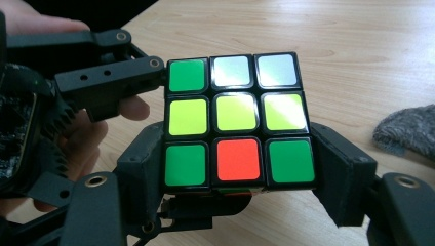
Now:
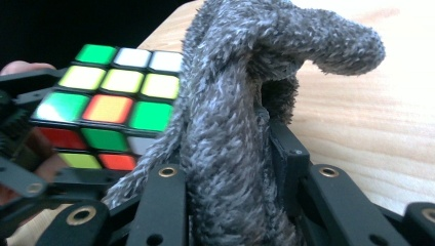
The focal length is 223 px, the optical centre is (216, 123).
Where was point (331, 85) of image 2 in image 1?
[384, 91]
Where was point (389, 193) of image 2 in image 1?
out of view
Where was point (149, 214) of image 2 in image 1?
on the gripper
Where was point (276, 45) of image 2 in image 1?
out of view
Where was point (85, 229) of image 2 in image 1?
on the gripper
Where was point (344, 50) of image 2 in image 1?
out of view
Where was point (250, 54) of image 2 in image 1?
out of view
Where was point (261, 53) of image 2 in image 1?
out of view
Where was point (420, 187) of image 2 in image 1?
out of view
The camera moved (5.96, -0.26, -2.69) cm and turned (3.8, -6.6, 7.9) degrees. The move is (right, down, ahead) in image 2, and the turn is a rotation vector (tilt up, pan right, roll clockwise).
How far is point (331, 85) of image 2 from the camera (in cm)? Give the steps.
Match in image 1: (384, 91)
Lens distortion: small
With the camera's turn undone = (384, 91) rotated by (-3.8, 6.6, -7.9) degrees = (420, 77)
Disparity in x = 420 - 331 = 89 px
Pixels from centre = 420 - 216 = 204 px
Depth = (focal length * move right - pixels from centre * move ahead) / disparity = (223 * 5.96 - 204 * (-2.69)) / 89 = (1329.08 - (-548.76)) / 89 = 1877.84 / 89 = 21.1 cm
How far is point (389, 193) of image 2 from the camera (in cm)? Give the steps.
Match in image 1: out of view, so can't triangulate
Depth by eye ~ 13.7 cm
